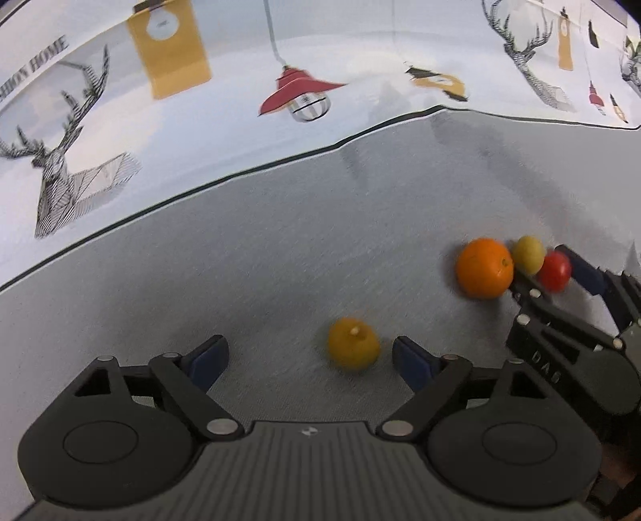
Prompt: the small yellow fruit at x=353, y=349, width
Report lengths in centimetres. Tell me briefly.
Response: The real-world width of the small yellow fruit at x=353, y=349 is close to 2.7 centimetres.

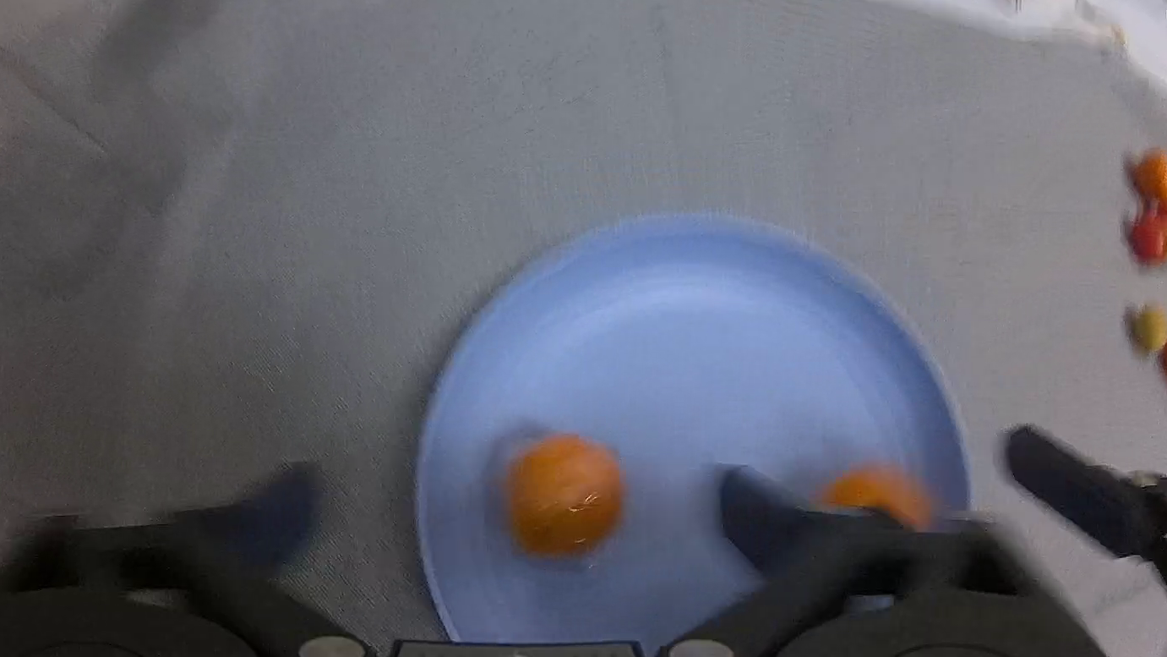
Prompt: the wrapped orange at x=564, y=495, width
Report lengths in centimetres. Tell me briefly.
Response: The real-world width of the wrapped orange at x=564, y=495 is close to 3.6 centimetres.

